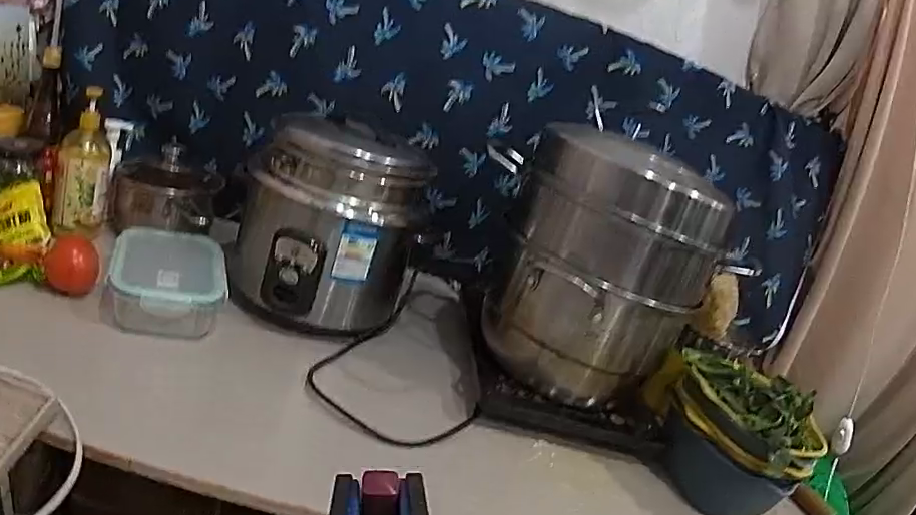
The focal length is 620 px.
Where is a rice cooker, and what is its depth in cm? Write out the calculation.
Position in the image: (327, 231)
Edge pixels: (244, 205), (410, 254)
Apparent size = √((410 − 244)² + (254 − 205)²) = 173 px
True size ≈ 22.5 cm
Distance from the camera = focal length × true size ÷ apparent size = 620 × 22.5 ÷ 173 = 80.6 cm
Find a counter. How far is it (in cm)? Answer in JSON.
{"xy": [216, 402], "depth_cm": 63.5}
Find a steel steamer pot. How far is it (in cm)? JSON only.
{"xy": [607, 272], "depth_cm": 66.9}
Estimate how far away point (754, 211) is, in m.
0.93
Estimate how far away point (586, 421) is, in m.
0.74
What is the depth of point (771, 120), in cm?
89.6
